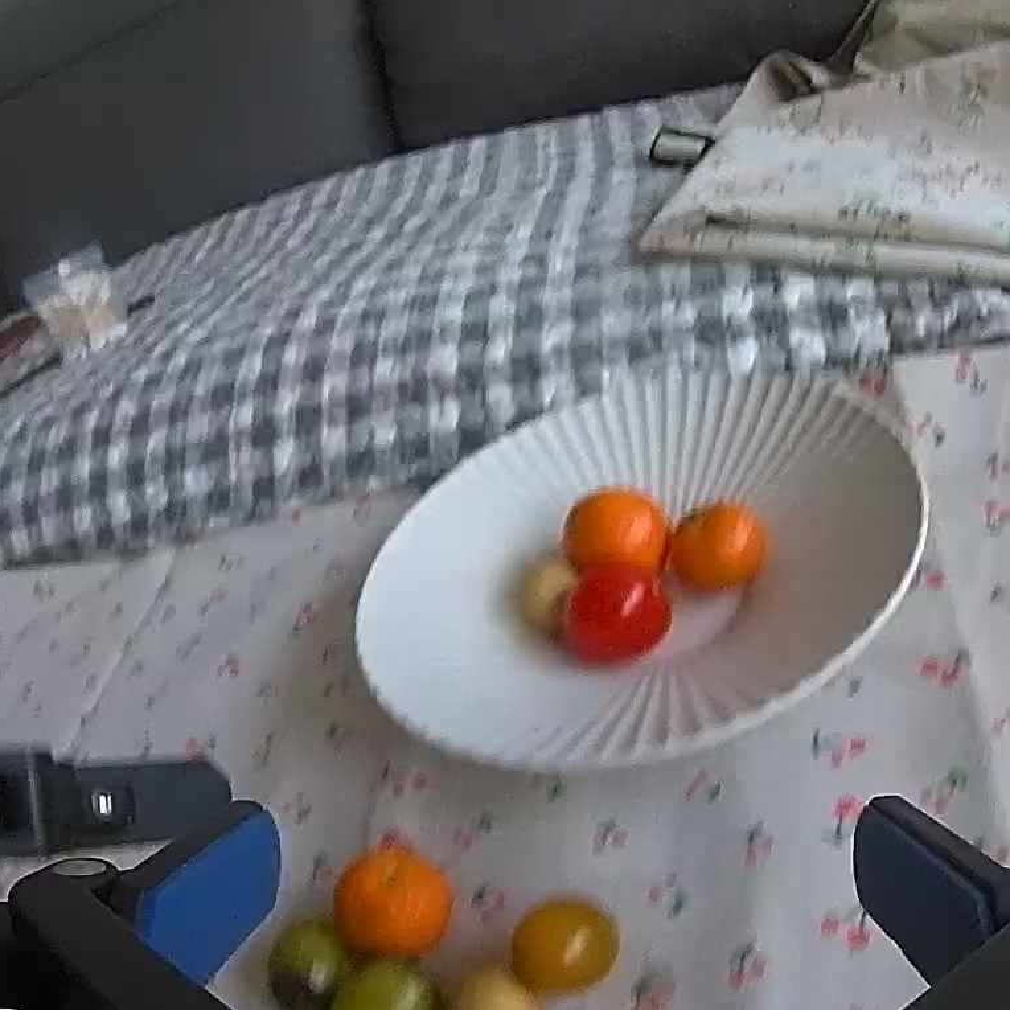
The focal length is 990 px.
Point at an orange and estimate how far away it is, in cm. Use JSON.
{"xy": [394, 898], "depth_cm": 28.4}
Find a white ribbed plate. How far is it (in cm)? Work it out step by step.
Pixel: (805, 451)
Endpoints: (376, 696), (910, 452)
Apparent size = sqrt((910 - 376)**2 + (696 - 452)**2) = 587 px
True size ~ 20.8 cm
Distance = focal length * true size / apparent size = 990 * 20.8 / 587 = 35.1 cm
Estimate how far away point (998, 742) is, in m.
0.283
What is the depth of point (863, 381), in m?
0.419
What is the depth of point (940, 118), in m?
0.528
